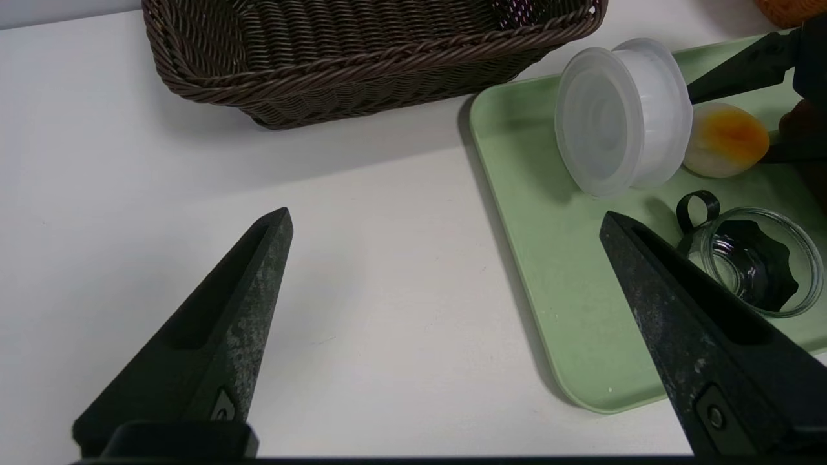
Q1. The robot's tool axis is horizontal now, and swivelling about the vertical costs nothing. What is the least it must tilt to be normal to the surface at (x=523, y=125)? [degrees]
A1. ~89°

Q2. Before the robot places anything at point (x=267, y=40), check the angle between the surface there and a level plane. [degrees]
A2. ~3°

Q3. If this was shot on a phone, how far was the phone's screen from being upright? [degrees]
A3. ~70°

